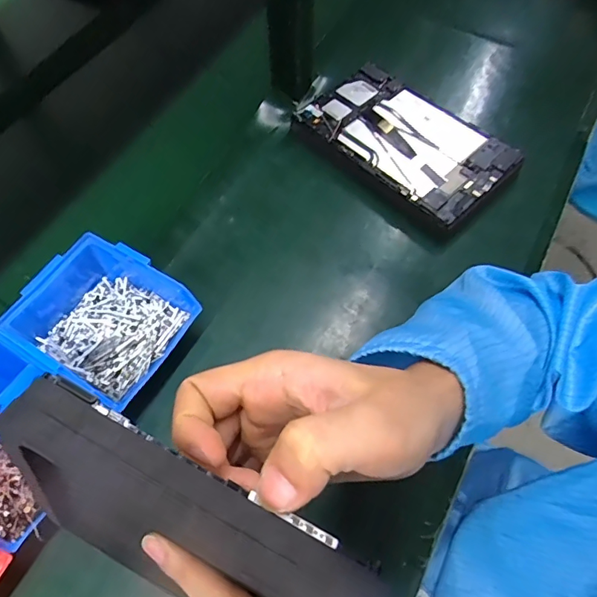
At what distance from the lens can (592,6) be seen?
0.739 meters

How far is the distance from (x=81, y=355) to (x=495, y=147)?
1.628 ft

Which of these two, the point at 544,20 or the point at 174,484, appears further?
the point at 544,20

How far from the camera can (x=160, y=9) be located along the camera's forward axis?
2.879 ft

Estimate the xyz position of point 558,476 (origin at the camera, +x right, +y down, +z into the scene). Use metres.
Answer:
(0.185, 0.128, 0.335)

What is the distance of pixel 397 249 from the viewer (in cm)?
51.8

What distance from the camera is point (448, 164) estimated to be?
53.5 centimetres

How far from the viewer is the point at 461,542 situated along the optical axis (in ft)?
1.344

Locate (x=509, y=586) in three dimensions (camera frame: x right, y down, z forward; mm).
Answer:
(162, 223, 358)

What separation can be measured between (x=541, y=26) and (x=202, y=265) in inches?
26.70

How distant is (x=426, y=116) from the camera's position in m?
0.562

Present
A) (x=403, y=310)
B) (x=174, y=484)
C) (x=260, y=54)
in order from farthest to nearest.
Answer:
1. (x=260, y=54)
2. (x=403, y=310)
3. (x=174, y=484)

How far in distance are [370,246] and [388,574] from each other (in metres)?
0.318

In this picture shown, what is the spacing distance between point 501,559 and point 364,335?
8.59 inches

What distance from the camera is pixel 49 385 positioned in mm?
159

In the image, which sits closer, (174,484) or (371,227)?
(174,484)

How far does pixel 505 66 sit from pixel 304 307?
46.4 cm

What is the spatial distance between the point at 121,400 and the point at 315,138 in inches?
14.52

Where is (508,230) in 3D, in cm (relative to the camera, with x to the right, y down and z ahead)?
(23.9, -7.7, 54.0)

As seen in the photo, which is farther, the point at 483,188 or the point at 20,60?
the point at 20,60

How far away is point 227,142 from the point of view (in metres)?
0.568

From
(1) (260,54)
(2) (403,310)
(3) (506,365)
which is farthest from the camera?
(1) (260,54)

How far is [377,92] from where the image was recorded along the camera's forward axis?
59.0 centimetres
